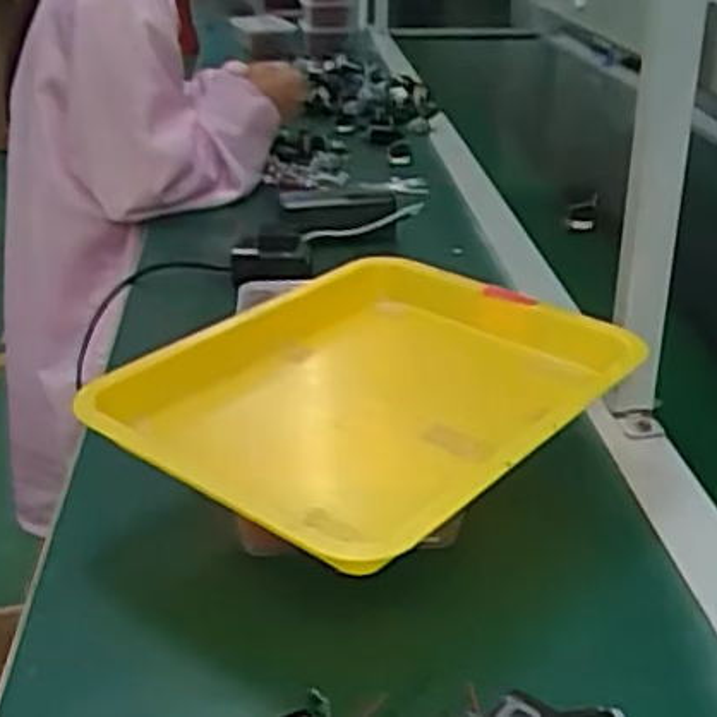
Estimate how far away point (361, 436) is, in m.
0.66
